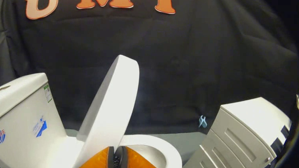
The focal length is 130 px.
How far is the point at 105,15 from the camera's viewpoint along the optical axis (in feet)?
2.643

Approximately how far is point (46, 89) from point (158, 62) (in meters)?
0.878

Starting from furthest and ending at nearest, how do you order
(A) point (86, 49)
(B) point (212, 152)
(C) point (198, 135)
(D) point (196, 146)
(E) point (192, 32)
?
(C) point (198, 135) → (D) point (196, 146) → (E) point (192, 32) → (A) point (86, 49) → (B) point (212, 152)

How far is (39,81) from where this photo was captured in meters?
0.327

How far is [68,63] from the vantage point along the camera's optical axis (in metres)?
0.899

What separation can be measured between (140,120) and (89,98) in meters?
0.592

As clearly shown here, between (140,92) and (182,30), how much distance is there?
75.3cm

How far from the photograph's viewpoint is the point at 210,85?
1.285m

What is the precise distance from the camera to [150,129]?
1368mm

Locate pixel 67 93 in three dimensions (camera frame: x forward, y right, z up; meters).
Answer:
(1.018, -0.757, -0.090)

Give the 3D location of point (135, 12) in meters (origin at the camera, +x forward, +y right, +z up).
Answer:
(0.854, -0.065, 0.646)

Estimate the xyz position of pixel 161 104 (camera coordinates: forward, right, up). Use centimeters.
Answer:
(127.2, 12.1, -23.3)

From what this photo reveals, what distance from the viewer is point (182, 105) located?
4.354ft

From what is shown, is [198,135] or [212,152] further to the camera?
[198,135]

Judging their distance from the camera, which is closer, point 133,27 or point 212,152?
point 212,152

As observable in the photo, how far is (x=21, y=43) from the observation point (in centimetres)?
67.2

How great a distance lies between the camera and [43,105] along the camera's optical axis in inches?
13.44

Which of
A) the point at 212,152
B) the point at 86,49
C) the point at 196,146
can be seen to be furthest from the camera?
the point at 196,146

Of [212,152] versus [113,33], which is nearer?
[212,152]

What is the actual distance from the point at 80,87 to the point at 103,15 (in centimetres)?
74.7

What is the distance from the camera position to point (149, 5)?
33.61 inches

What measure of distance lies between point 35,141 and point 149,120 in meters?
1.179

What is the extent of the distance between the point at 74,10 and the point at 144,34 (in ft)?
1.979
